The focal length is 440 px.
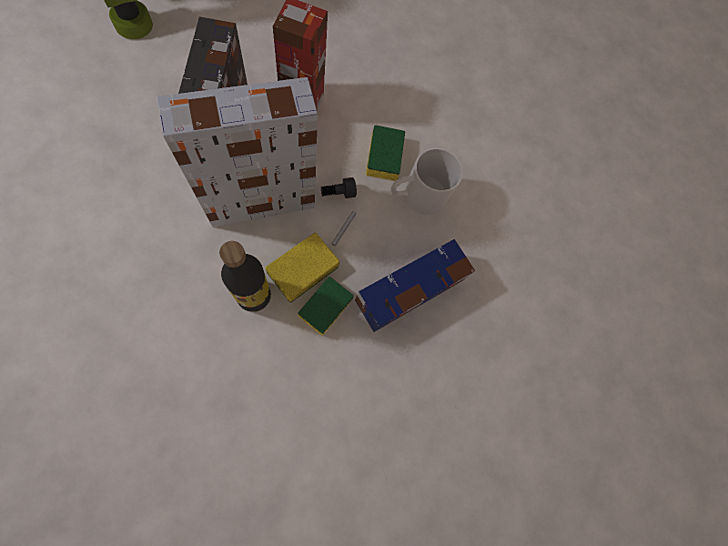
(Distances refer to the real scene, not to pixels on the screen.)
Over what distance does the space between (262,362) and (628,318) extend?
69.3 centimetres

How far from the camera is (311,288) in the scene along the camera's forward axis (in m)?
0.784

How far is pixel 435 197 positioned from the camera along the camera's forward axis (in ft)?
2.573

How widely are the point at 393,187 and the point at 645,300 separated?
1.795 feet

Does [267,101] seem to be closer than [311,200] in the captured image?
Yes

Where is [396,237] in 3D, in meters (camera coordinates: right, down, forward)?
(0.062, -0.069, 0.833)

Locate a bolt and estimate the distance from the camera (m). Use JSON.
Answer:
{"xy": [341, 188], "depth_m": 0.817}

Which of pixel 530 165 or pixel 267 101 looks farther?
pixel 530 165

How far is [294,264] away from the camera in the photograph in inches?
29.94

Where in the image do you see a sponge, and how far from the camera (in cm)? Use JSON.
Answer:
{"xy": [385, 153], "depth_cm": 84.4}

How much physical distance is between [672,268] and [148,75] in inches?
44.14

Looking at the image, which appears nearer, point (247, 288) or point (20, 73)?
point (247, 288)

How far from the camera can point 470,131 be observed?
92.2 cm

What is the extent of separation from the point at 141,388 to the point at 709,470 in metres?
0.991

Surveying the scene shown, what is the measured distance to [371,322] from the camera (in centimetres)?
75.1

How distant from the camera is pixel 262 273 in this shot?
2.092 feet

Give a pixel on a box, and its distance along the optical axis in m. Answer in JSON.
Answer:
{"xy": [246, 147], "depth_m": 0.588}

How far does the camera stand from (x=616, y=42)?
1.046 m

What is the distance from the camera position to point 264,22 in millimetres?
937

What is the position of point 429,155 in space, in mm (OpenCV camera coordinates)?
(121, -216, 802)
